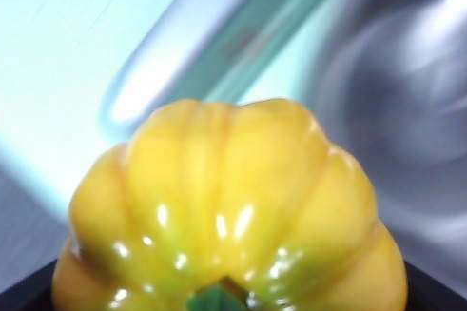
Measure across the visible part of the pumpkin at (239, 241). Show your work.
Real size ≈ 7.0 cm
Endpoints: (68, 241), (393, 241)
Apparent size = 393 - 68 = 325 px
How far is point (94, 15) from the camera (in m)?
0.20
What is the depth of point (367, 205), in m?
0.09
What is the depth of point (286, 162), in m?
0.09
